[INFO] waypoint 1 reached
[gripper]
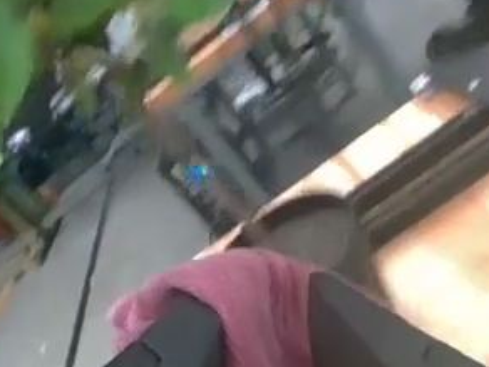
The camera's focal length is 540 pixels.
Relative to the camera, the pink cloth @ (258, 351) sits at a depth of 88 millimetres.
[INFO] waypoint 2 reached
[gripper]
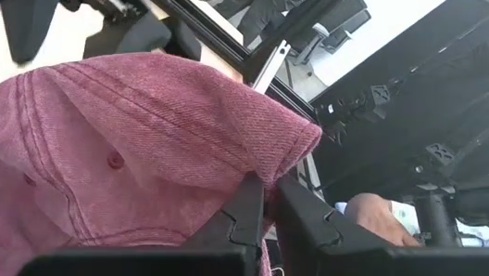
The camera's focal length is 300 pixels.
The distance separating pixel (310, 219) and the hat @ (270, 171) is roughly 34 millimetres.
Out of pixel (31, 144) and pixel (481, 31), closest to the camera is pixel (31, 144).
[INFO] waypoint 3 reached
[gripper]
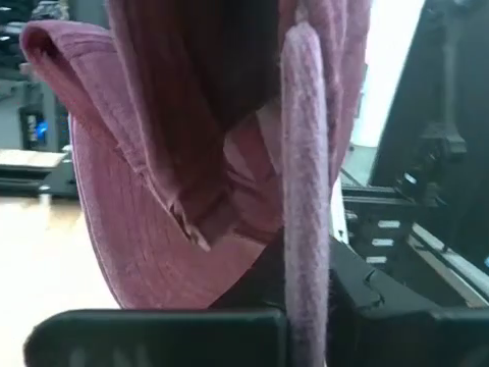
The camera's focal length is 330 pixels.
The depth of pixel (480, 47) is 1948 millimetres.
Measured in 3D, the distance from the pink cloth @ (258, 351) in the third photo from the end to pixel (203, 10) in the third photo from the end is 195 millimetres.
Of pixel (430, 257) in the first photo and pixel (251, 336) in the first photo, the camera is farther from pixel (430, 257) in the first photo.
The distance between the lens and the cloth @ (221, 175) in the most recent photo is 135 millimetres.
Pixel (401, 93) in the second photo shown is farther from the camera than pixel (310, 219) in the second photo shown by 2284 millimetres.
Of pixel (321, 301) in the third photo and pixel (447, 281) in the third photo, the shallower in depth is pixel (321, 301) in the third photo.
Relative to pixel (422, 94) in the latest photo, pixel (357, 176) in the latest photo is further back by 799 millimetres.
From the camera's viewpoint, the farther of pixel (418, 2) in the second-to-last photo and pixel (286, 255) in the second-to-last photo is pixel (418, 2) in the second-to-last photo.
